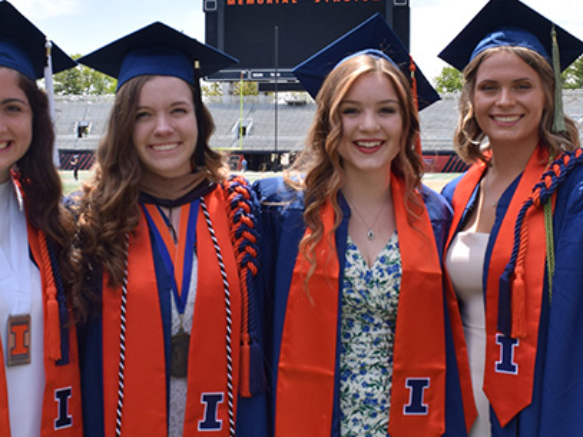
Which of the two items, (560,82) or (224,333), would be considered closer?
(224,333)

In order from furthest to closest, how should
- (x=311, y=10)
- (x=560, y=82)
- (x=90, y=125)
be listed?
1. (x=90, y=125)
2. (x=311, y=10)
3. (x=560, y=82)

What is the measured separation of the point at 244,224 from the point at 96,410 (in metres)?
0.72

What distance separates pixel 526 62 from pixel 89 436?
1.91 metres

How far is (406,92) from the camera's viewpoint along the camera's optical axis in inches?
86.4

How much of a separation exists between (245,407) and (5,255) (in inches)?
34.1

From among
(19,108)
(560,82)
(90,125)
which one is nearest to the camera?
(19,108)

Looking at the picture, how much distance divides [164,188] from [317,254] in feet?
1.83

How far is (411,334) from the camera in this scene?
205 cm

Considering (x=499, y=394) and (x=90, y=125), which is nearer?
(x=499, y=394)

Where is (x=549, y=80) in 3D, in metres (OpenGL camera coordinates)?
(0.91, 0.49, -2.37)

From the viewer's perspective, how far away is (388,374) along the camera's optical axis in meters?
2.08

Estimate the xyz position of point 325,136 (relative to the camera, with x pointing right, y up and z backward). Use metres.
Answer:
(0.12, 0.28, -2.22)

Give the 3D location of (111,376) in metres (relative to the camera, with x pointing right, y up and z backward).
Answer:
(-0.54, -0.47, -1.93)

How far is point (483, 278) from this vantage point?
2.17 metres

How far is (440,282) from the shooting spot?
2.11 meters

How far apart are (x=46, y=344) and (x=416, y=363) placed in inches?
43.2

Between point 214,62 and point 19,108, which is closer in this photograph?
point 19,108

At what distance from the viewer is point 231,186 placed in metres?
2.18

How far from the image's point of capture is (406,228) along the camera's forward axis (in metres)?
2.15

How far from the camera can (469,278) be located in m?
2.21

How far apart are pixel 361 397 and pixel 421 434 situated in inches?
8.3

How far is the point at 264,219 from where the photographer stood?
7.25 ft
